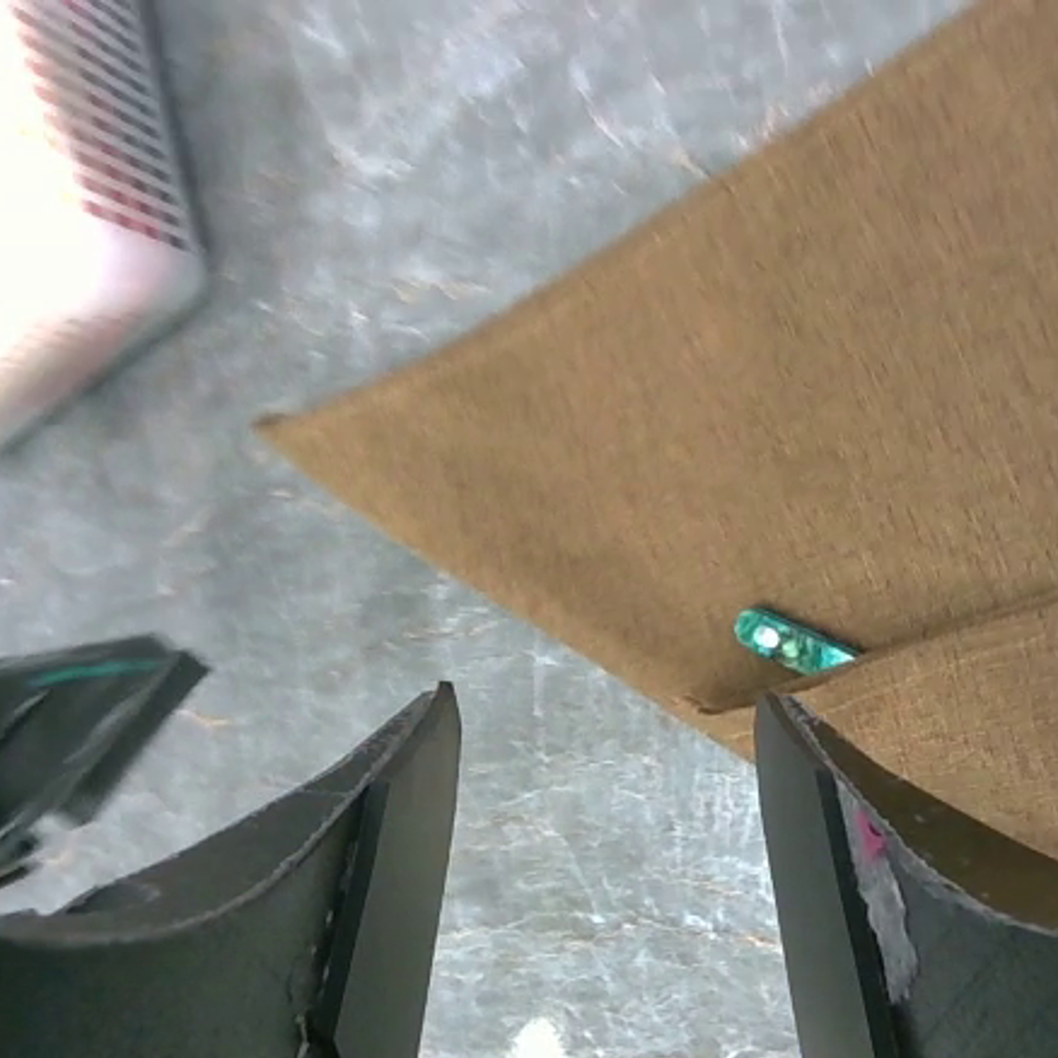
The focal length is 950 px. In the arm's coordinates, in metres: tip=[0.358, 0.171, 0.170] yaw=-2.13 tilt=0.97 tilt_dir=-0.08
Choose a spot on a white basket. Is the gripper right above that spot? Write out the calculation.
White basket: at (73, 223)
Where the gripper would land: (899, 632)
Error right in the image ~ -0.272 m
Error up in the image ~ 0.145 m
Image right, in the arm's axes = (cos(yaw), sin(yaw)) = (cos(-2.13), sin(-2.13)) = (-0.531, -0.848)
Image up, in the arm's axes = (-sin(yaw), cos(yaw)) = (0.848, -0.531)
Move = error right * image right + error up * image up = -0.272 * (-0.531, -0.848) + 0.145 * (0.848, -0.531) = (0.267, 0.154) m
New position = tip + move = (0.358, 0.171) + (0.267, 0.154) = (0.625, 0.325) m
Length of the move = sqrt(0.267**2 + 0.154**2) = 0.308 m
Lined up (within 0.02 m)? 0.308 >= 0.02, so no
